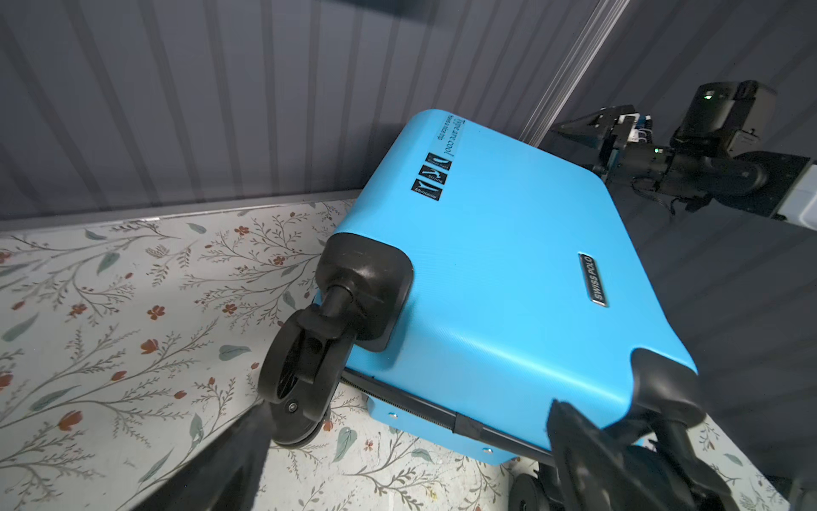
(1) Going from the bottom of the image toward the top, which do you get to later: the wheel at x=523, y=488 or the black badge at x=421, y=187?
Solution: the black badge
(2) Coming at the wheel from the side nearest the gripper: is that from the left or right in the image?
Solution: left
